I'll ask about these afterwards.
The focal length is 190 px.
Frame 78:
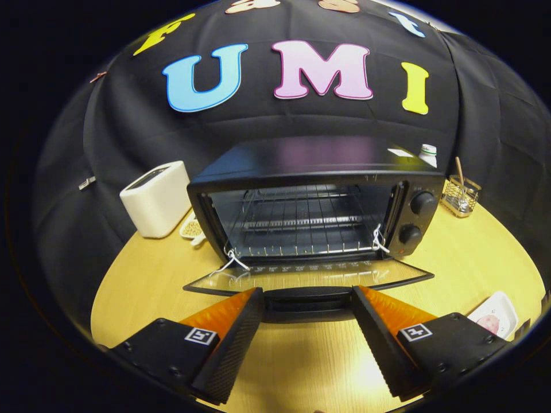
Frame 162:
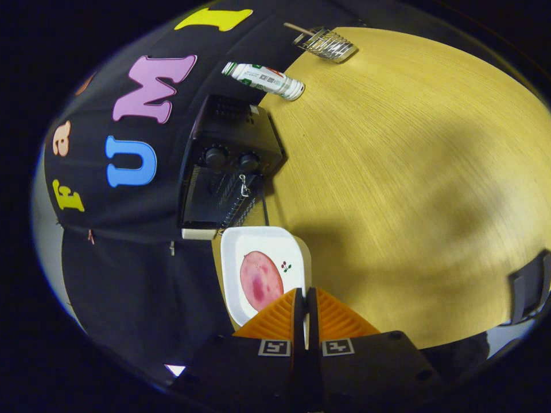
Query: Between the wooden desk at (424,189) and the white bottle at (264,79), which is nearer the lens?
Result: I'd say the wooden desk.
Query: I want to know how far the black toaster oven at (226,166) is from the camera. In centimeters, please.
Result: 32.8 centimeters or so.
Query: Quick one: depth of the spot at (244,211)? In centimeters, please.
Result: Somewhere near 49.6 centimeters.
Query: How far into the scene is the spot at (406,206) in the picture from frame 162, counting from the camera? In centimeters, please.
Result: Somewhere near 16.6 centimeters.
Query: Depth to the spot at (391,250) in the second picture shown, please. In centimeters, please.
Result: Maybe 18.0 centimeters.
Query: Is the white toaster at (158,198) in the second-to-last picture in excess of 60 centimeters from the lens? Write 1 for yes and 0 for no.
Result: 0
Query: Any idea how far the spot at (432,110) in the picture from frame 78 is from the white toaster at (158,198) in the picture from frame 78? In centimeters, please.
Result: 107.5 centimeters or so.
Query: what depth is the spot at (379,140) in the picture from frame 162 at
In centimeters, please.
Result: 19.5 centimeters from the camera.
